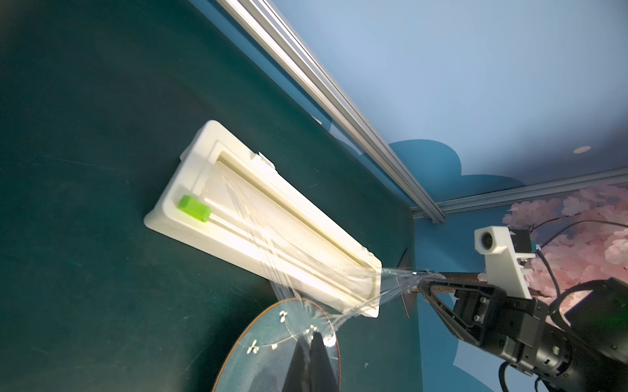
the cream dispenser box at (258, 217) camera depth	24.9 centimeters
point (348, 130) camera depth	39.1 centimeters
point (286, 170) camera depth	34.4 centimeters
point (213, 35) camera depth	28.0 centimeters
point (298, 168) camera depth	36.3 centimeters
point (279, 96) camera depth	35.3 centimeters
